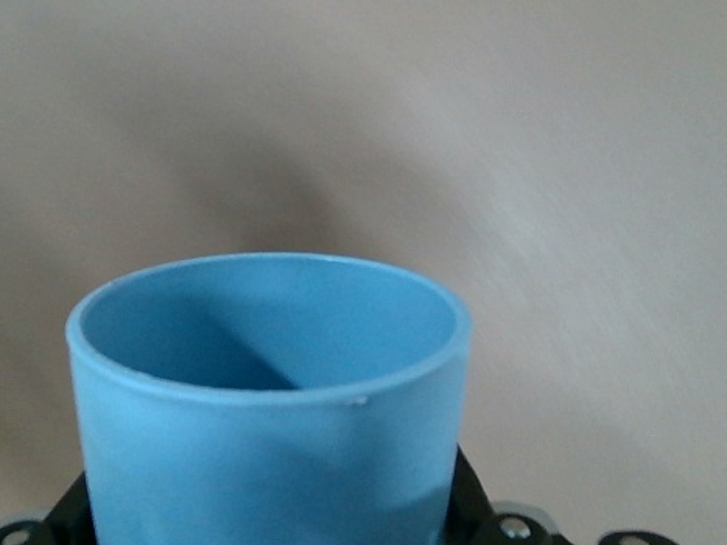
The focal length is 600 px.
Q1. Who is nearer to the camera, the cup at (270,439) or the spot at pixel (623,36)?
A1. cup at (270,439)

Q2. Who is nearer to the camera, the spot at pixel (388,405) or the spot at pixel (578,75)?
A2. spot at pixel (388,405)

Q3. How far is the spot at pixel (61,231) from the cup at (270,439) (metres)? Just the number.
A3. 0.246

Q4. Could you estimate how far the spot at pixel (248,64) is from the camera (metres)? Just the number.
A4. 0.272

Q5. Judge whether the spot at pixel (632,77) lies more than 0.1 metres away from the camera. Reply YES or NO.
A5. YES.

